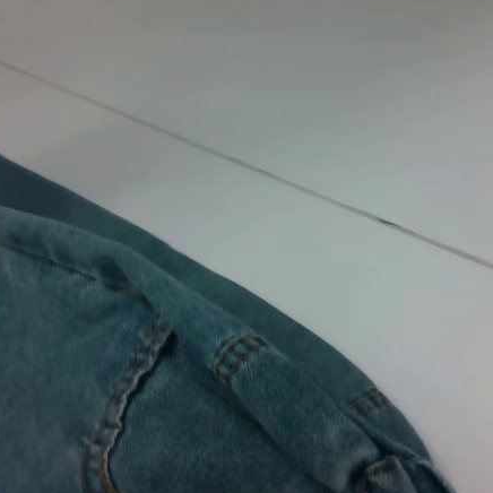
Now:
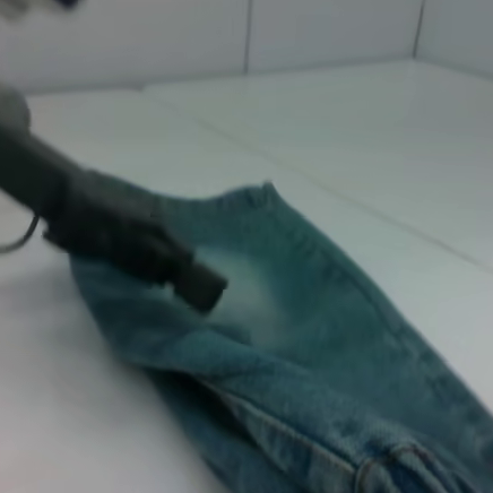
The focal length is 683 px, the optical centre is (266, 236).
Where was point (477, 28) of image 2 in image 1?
out of view
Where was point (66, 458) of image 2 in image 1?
out of view
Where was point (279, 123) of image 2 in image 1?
[61, 31]
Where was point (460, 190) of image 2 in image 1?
[260, 82]
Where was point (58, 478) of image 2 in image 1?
out of view
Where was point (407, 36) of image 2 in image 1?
out of view
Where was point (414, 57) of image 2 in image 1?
out of view
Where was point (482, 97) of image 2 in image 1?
out of view
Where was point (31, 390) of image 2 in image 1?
out of view
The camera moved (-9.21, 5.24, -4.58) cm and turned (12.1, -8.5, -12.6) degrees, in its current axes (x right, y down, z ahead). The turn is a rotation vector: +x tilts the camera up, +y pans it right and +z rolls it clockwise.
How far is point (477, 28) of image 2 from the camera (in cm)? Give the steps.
In image 1: out of view, so can't triangulate
Depth ≈ 118.2 cm
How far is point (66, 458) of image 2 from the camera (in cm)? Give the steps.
In image 1: out of view, so can't triangulate
Depth ≈ 34.2 cm
